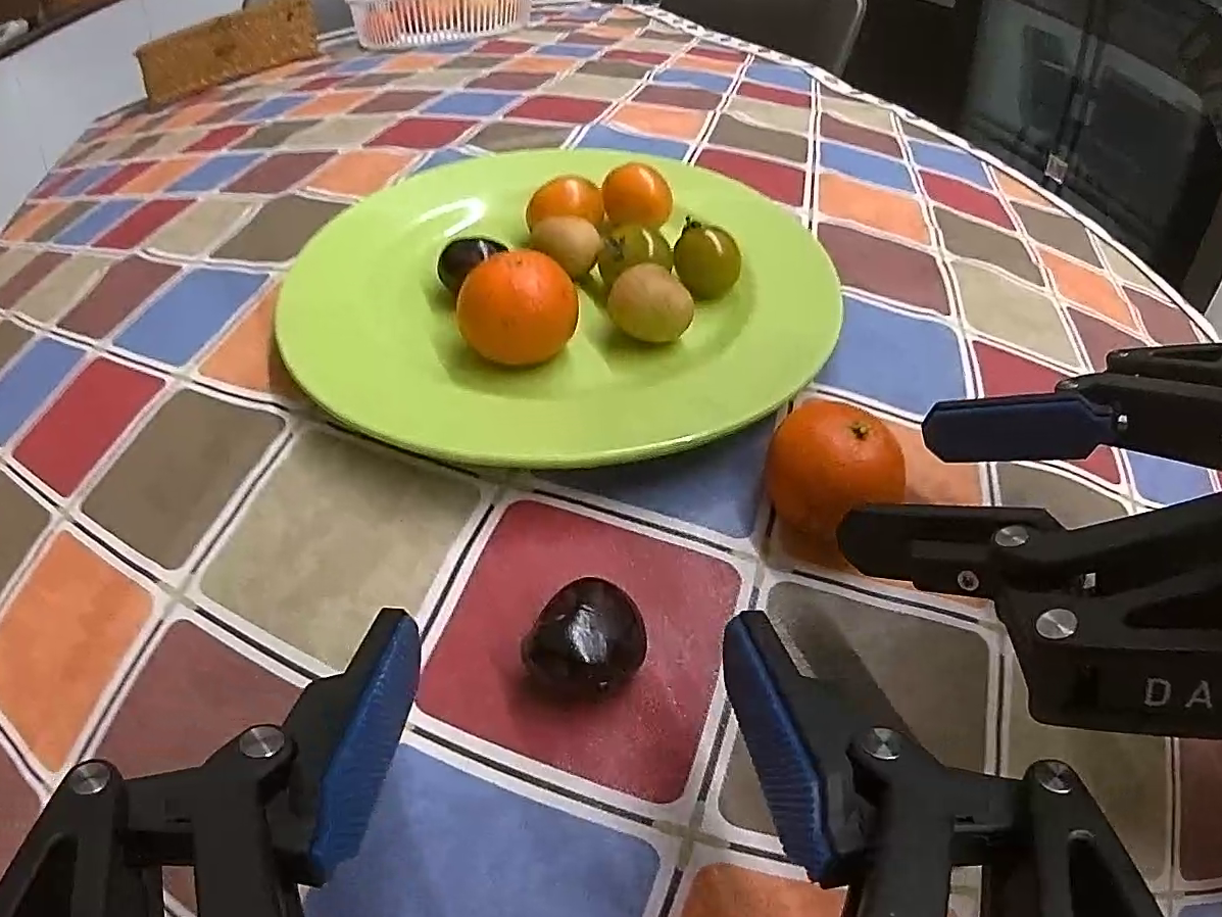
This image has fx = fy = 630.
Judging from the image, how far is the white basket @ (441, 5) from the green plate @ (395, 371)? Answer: Looks like 66.9 cm.
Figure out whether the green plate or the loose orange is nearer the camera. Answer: The loose orange sits closer.
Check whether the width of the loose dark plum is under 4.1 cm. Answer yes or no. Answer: Yes
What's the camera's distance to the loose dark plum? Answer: Its depth is about 12.9 cm.
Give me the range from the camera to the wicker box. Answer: 60.3 cm from the camera.
